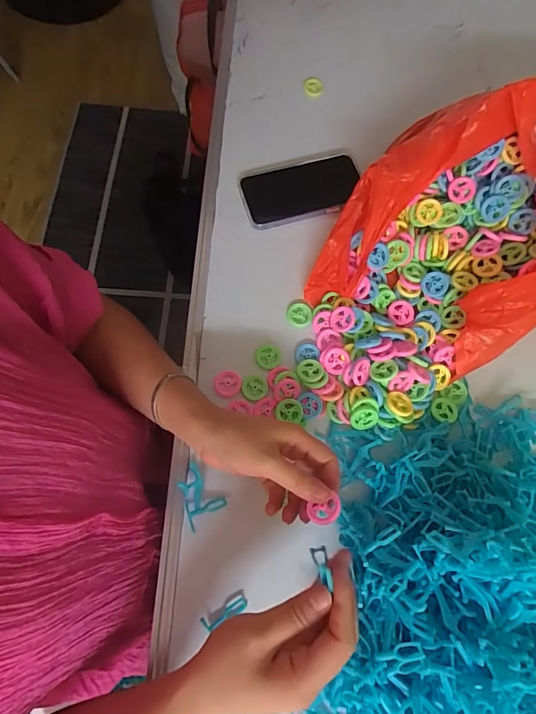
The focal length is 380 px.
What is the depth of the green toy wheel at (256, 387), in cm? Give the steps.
Edge pixels: (241, 388), (268, 388)
True span ≈ 3.1 cm
Span in pixels = 268 - 241 = 27 px
Distance = focal length × true span / span in pixels = 380 × 3.1 / 27 = 43.6 cm
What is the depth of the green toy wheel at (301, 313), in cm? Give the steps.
Edge pixels: (286, 313), (312, 313)
True span ≈ 3.1 cm
Span in pixels = 312 - 286 = 26 px
Distance = focal length × true span / span in pixels = 380 × 3.1 / 26 = 45.3 cm
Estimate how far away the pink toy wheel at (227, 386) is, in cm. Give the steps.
Edge pixels: (213, 384), (241, 384)
True span ≈ 3.1 cm
Span in pixels = 241 - 213 = 28 px
Distance = focal length × true span / span in pixels = 380 × 3.1 / 28 = 42.1 cm
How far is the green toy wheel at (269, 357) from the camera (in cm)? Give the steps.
Edge pixels: (267, 344), (267, 371)
True span ≈ 3.0 cm
Span in pixels = 371 - 344 = 27 px
Distance = focal length × true span / span in pixels = 380 × 3.0 / 27 = 42.2 cm
